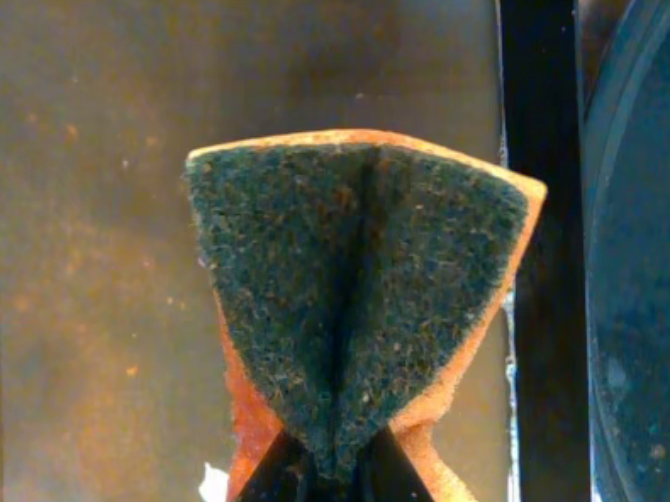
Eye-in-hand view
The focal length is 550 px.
Between the rectangular tray at pixel <67, 284> and the folded sponge at pixel <355, 301>, what's closest to the camera? Use a full sentence.
=> Of the rectangular tray at pixel <67, 284> and the folded sponge at pixel <355, 301>, the camera is closer to the folded sponge.
Point <625, 131> is further than point <516, 221> by how much (cm)? Use a full sentence.
=> Relative to point <516, 221>, point <625, 131> is further back by 9.1 centimetres.
What depth does the camera see point <413, 245> at (cm)? Use a full sentence.
=> Along the camera's viewing axis, point <413, 245> is 8.5 centimetres out.
Please give distance of the rectangular tray at pixel <67, 284> from the folded sponge at pixel <355, 301>. Use cm. Use a full sentence.
=> The segment joining the rectangular tray at pixel <67, 284> and the folded sponge at pixel <355, 301> has a length of 11.7 centimetres.
How far from the camera would you say point <38, 412> is (cm)? Use a full sentence.
=> Point <38, 412> appears at a camera distance of 16.8 centimetres.
Point <216, 462> is how far from the camera (cm)? Use a full sentence.
=> The range from the camera to point <216, 462> is 17.1 centimetres.
How long would a straight line from point <531, 406> to point <413, 245> be (cm)? Use a full sentence.
=> From point <531, 406> to point <413, 245> it is 10.8 centimetres.
